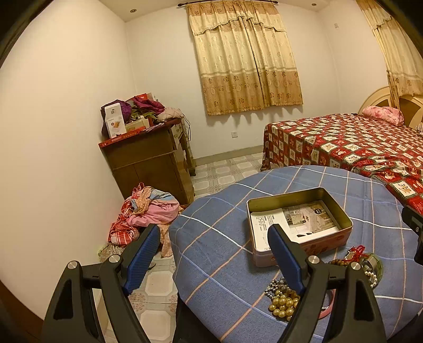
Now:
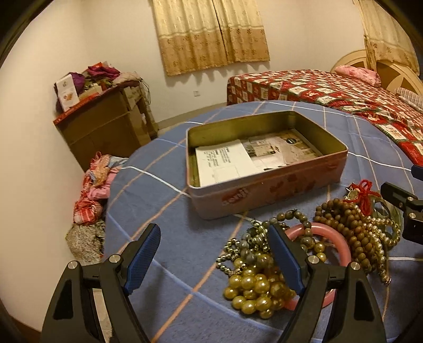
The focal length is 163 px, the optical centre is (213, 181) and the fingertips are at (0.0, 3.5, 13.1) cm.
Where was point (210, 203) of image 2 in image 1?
[264, 259]
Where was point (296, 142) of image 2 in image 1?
[321, 212]
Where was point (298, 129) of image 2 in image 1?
[324, 201]
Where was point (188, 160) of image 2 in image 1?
[248, 224]
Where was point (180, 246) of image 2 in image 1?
[243, 282]
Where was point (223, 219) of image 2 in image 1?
[269, 267]
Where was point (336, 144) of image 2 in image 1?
[347, 220]
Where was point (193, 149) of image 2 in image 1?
[248, 214]
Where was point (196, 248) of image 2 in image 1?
[253, 284]
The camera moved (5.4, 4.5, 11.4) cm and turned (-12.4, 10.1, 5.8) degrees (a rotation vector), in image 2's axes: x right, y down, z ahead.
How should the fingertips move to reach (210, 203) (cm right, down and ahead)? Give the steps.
Match in image 1: (264, 259)
Lens distortion: too large to triangulate
Estimated depth ≈ 15.9 cm
Right of the camera = (x - centre x) × depth / focal length = (210 - 213) × 15.9 / 163 = -0.3 cm
Down from the camera = (y - centre y) × depth / focal length = (203 - 181) × 15.9 / 163 = 2.1 cm
From the fingertips = (right, down, depth) - fingertips = (-0.3, 2.1, 15.9) - (0.0, 3.5, 13.1) = (-0.3, -1.4, 2.8) cm
Between the fingers? no
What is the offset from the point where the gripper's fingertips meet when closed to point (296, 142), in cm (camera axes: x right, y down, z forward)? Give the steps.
Match in image 1: (321, 212)
Lens distortion: too large to triangulate
Estimated depth ≈ 25.4 cm
Right of the camera ≈ 14.6 cm
Down from the camera ≈ -7.0 cm
From the fingertips = (right, down, depth) - fingertips = (14.6, -7.0, 25.4) - (0.0, 3.5, 13.1) = (14.6, -10.5, 12.3) cm
Between the fingers? no
